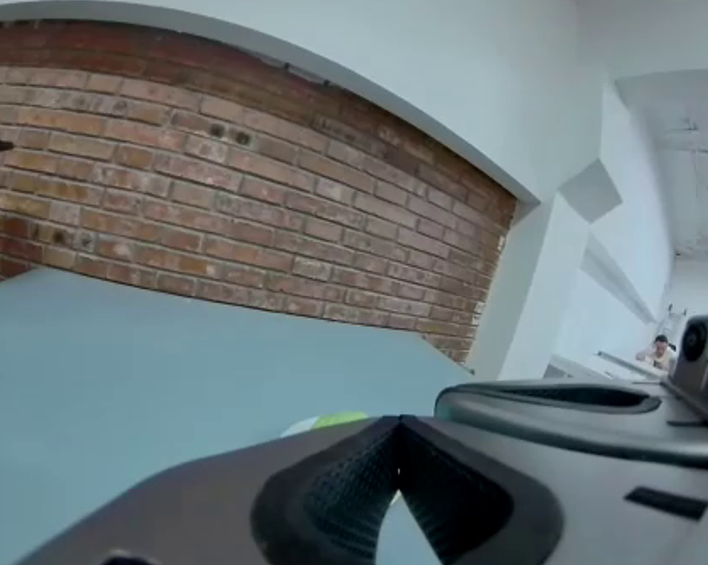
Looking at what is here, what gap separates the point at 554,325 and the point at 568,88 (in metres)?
1.119

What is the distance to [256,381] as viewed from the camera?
39.7 cm

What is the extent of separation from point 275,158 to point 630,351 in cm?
440.5

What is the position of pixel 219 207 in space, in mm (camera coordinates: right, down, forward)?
(-353, -195, 633)

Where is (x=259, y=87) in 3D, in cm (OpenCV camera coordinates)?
(-26.8, -52.2, 59.1)

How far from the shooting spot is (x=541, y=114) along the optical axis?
73.9 centimetres

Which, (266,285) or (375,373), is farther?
(266,285)

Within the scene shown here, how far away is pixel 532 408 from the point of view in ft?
0.202

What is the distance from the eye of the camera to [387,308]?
0.859 meters

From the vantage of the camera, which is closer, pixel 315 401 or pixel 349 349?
pixel 315 401

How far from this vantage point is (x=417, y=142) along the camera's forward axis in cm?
76.8

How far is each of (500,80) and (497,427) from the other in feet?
3.439

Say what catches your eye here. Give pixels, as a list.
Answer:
- green vegetable [337,420]

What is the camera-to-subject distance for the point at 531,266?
2.816 feet

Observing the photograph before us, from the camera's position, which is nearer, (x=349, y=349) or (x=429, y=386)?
(x=429, y=386)

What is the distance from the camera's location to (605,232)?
105.6cm

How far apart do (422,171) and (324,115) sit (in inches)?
14.06

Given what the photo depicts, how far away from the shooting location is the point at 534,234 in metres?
0.866
